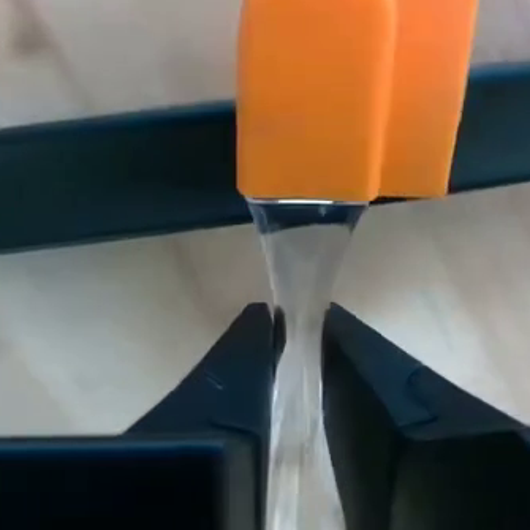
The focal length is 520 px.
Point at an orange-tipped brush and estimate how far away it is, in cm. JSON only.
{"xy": [355, 24], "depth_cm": 6.4}
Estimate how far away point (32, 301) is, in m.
0.112
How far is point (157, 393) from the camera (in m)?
0.118
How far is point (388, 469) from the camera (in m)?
0.064
